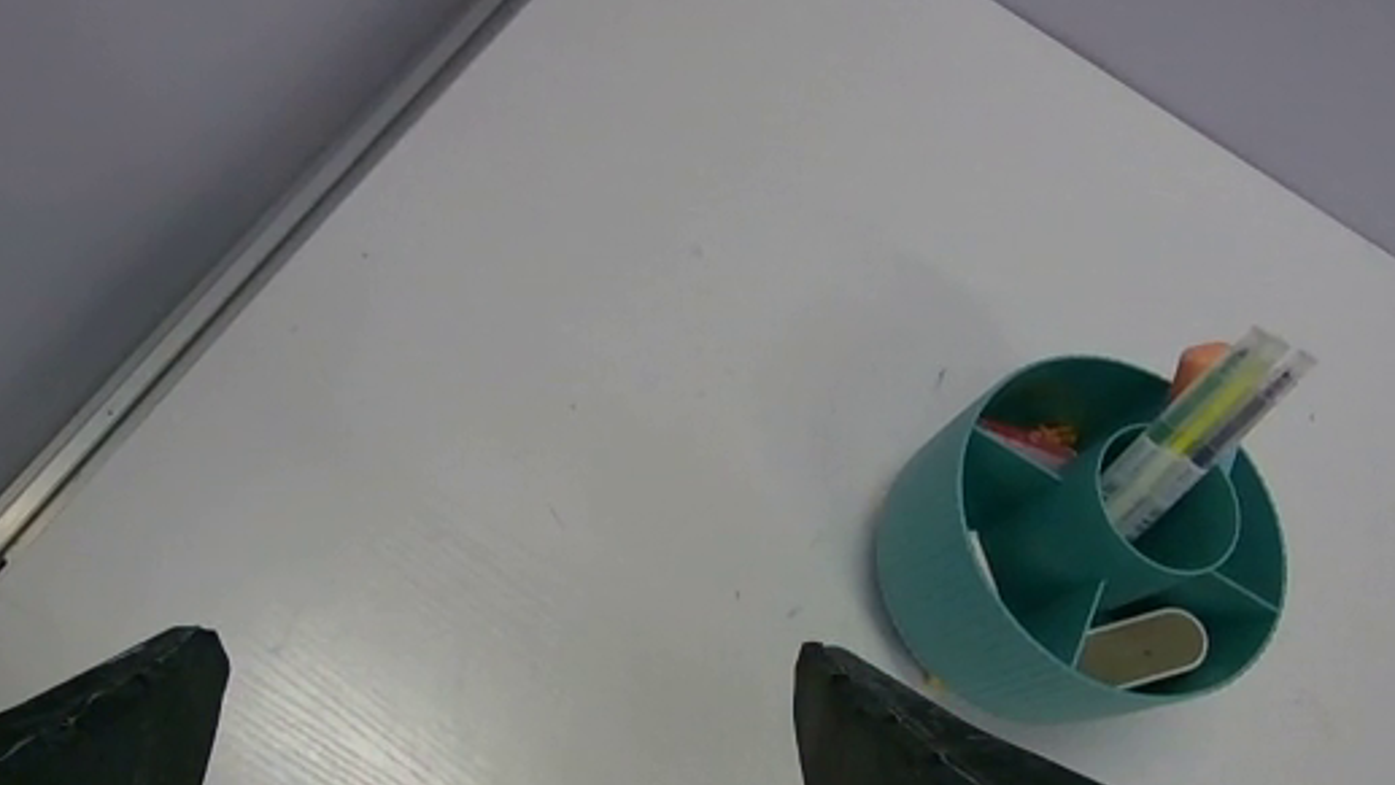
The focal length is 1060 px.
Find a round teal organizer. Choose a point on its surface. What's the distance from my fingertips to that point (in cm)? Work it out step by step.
Where the fingertips would meet: at (501, 662), depth ≈ 14.9 cm
Round teal organizer: at (997, 635), depth ≈ 41.3 cm
Forward = object depth - fingertip depth = 41.3 - 14.9 = 26.4 cm
Right of the fingertips ≈ 18.3 cm
Down from the fingertips ≈ 1.9 cm
Distance = √(forward² + right² + down²) = √(26.4² + 18.3² + 1.9²) = 32.2 cm
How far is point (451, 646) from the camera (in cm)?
45.6
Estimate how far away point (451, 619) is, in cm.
45.9
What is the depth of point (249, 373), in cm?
48.0
